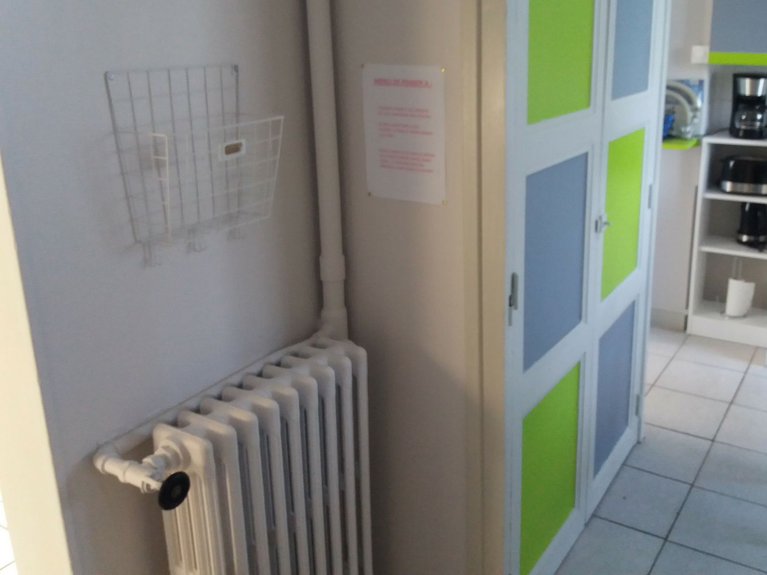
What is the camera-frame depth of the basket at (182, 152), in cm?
136.7
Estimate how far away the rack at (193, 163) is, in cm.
136.7
